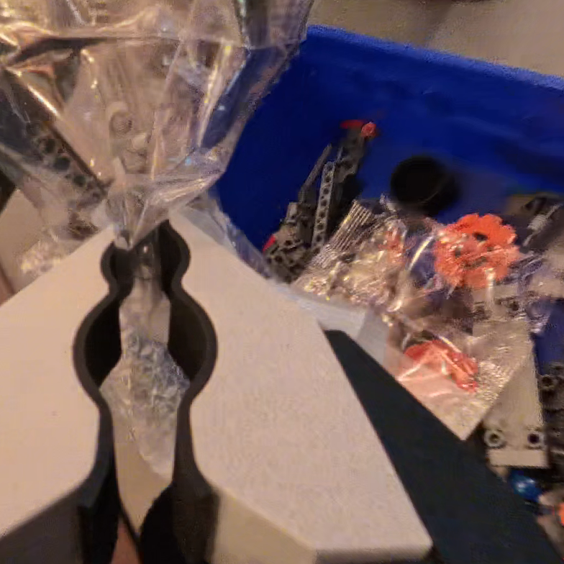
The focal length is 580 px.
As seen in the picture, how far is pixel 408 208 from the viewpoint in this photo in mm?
357

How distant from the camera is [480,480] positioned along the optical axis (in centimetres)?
7.8

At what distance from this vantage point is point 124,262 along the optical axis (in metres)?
0.116

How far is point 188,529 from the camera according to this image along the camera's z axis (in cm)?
7.5

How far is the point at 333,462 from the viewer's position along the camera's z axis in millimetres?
76

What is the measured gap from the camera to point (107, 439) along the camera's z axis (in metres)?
0.072

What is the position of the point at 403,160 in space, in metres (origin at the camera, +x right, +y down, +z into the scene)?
(0.067, -0.073, 0.380)

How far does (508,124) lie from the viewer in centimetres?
29.1

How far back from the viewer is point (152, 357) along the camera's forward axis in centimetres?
15.1

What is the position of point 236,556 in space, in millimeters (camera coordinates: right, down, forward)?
(-6, 33, 70)

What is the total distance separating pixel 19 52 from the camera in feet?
0.305

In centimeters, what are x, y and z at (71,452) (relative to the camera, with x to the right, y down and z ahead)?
(-2.7, 2.2, 7.0)
